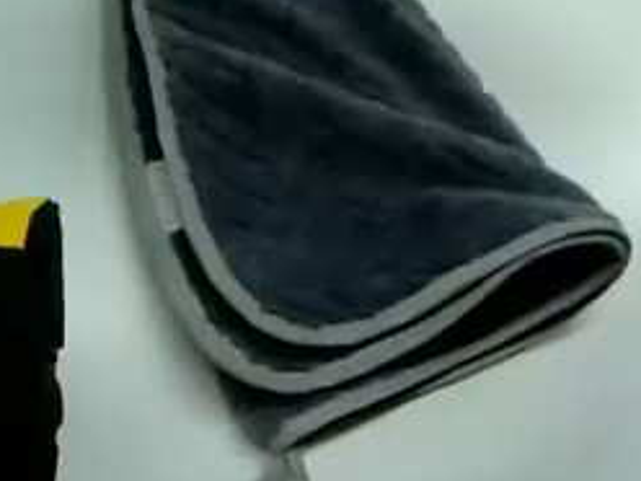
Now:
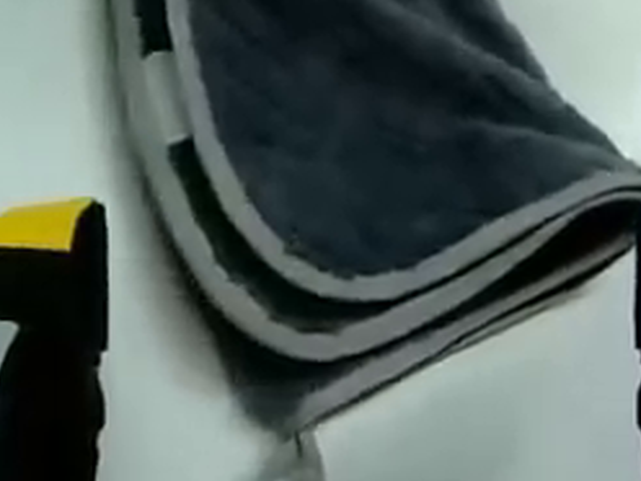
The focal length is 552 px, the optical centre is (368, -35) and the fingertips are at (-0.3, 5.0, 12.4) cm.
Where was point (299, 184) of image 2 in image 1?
[272, 256]
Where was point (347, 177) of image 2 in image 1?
[313, 247]
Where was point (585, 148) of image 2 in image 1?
[547, 201]
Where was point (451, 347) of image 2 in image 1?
[424, 386]
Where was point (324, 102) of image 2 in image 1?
[294, 188]
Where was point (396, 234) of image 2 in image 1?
[357, 289]
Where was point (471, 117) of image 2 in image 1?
[430, 186]
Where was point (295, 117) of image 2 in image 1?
[269, 203]
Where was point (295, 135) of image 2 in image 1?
[269, 218]
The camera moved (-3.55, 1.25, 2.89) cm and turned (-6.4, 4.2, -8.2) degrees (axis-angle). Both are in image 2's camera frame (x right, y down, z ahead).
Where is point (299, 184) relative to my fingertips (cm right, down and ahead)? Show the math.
Match in image 1: (272, 256)
Lens distortion: too large to triangulate
Estimated depth ~ 13.1 cm
Right of the camera ~ -1.8 cm
Down from the camera ~ 5.5 cm
From the fingertips = (right, down, depth) - fingertips = (-1.8, 5.5, 13.1) - (-0.3, 5.0, 12.4) = (-1.5, 0.5, 0.7) cm
Would closing now pinch that exact spot? maybe
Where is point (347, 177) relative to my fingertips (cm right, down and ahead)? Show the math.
Match in image 1: (313, 247)
Lens distortion: too large to triangulate
Estimated depth ~ 14.0 cm
Right of the camera ~ -0.6 cm
Down from the camera ~ 5.6 cm
From the fingertips = (right, down, depth) - fingertips = (-0.6, 5.6, 14.0) - (-0.3, 5.0, 12.4) = (-0.3, 0.6, 1.6) cm
Would closing now pinch that exact spot? no
